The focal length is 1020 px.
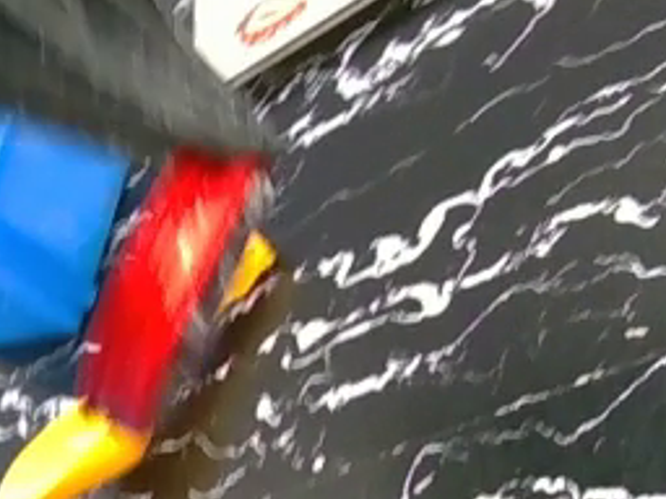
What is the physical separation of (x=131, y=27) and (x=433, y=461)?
0.34 metres

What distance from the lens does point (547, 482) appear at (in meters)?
0.44

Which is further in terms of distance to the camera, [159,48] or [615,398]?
[615,398]

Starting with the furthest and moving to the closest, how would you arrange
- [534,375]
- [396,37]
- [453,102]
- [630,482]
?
[396,37]
[453,102]
[534,375]
[630,482]

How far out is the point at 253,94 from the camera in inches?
28.20

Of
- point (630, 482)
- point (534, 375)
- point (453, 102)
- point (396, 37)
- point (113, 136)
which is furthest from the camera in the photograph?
point (396, 37)

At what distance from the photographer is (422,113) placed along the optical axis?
1.973 ft

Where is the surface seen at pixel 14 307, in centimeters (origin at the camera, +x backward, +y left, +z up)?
(-67.4, 21.7, -3.9)

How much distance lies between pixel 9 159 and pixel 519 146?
33.0 centimetres

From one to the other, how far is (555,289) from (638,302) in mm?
41

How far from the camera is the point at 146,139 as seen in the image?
0.18 metres

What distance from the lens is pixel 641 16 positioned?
1.779 feet

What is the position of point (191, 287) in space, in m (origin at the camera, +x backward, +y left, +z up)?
(-0.170, 0.024, -0.006)

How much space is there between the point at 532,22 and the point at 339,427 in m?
0.24

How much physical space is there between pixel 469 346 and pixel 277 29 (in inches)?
12.04

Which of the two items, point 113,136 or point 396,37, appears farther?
point 396,37

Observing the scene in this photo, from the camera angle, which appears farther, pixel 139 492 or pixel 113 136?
pixel 139 492

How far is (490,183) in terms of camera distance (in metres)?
0.54

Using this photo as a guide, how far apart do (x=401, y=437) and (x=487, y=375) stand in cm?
5.1

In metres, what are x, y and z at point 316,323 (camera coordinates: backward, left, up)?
(-0.566, 0.010, -0.042)

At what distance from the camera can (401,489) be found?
0.48 metres

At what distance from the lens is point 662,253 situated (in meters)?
0.47

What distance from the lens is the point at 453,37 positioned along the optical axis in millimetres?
618
